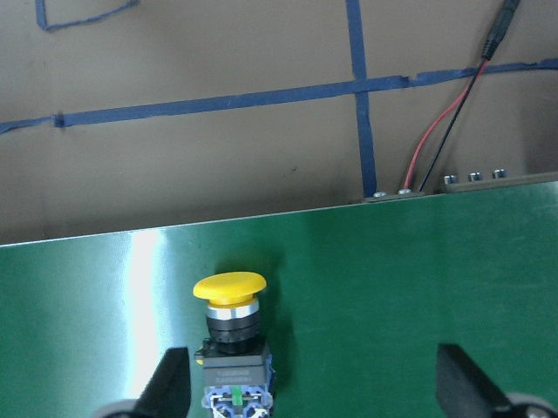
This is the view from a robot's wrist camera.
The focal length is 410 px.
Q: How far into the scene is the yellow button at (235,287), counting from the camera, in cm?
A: Maybe 22.3 centimeters.
